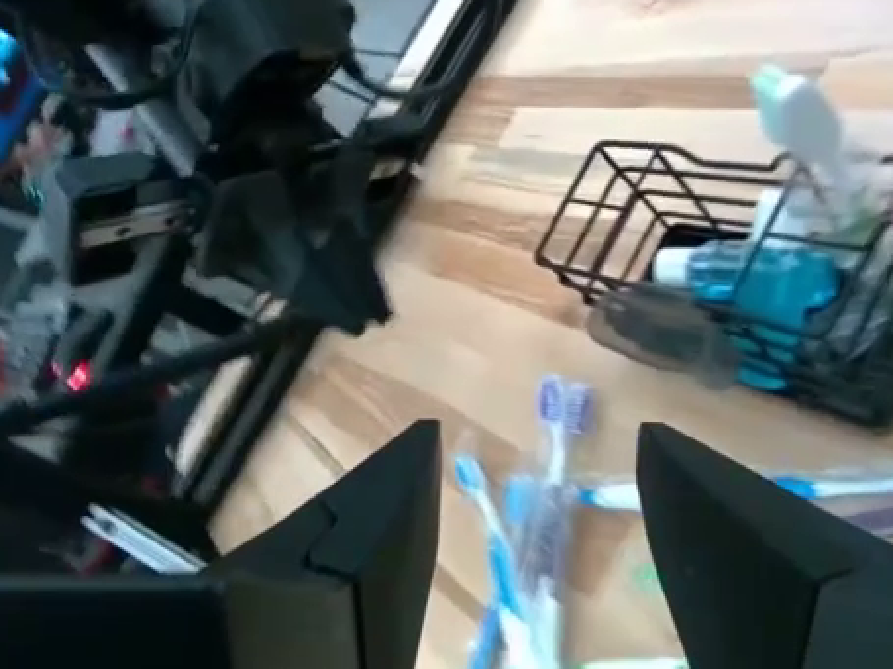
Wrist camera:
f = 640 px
Prompt: If a sensor reports each object's distance from the lens in meters, which reading would be lower, the pale tube at column 803, row 124 or the teal bottle at column 774, row 285?
Response: the pale tube

Prompt: Is a small rightward camera yaw a good way to centre the pale tube at column 803, row 124?
Response: yes

Prompt: Taking rightward in the camera view as positive, is the sideways position of the teal bottle at column 774, row 285 minus that of the gripper positive or negative?
Response: positive

